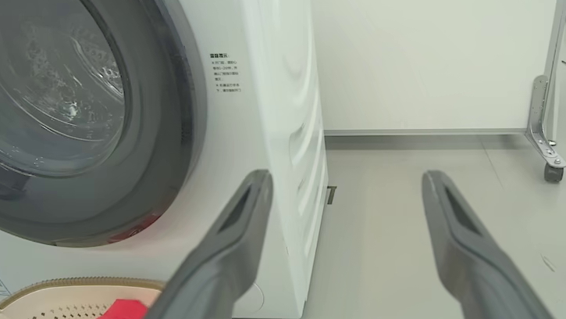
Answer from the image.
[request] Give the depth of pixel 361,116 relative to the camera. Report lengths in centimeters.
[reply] Close to 105.1 cm.
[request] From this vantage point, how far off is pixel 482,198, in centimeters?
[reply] The camera is 84.6 cm from pixel 482,198.
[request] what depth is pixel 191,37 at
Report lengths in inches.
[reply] 16.5 in or so.
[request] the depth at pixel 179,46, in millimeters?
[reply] The camera is 400 mm from pixel 179,46.
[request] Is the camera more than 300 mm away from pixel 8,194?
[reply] Yes
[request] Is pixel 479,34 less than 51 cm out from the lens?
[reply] No
